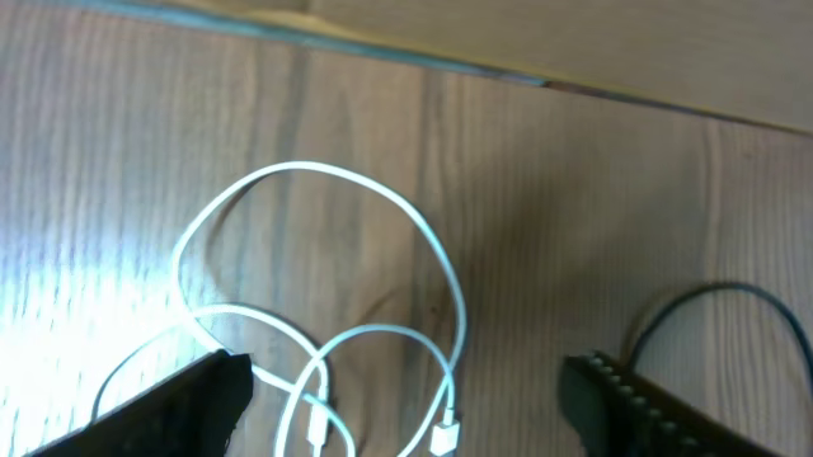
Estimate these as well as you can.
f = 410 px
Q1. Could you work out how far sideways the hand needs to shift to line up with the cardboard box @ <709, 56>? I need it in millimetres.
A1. Measured sideways from the fingers, the position of the cardboard box @ <709, 56> is 159 mm to the right.

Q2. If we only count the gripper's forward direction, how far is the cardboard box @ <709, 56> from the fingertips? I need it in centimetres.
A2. Along the tool axis, the cardboard box @ <709, 56> sits beyond the tool tip by 16.3 cm.

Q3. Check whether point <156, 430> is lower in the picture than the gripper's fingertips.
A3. Yes.

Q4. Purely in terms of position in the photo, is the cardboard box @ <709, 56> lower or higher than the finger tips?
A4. The cardboard box @ <709, 56> is higher in the photo.

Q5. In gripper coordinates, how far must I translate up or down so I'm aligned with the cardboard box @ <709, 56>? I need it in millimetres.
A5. The up/down move of the end effector in its own frame that lines it up with the cardboard box @ <709, 56> is 59 mm up.

